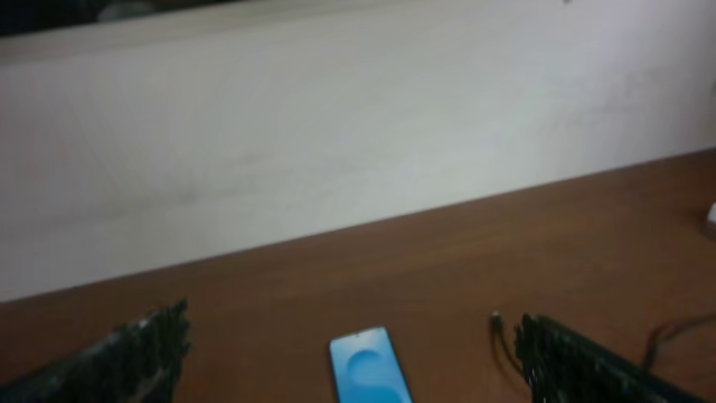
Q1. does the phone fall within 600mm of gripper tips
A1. yes

